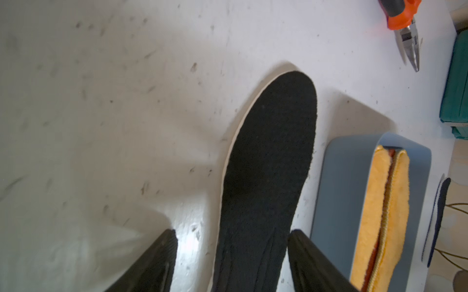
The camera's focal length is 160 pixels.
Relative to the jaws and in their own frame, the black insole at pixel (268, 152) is 27 millimeters right, 28 millimeters up and 45 millimeters forward.
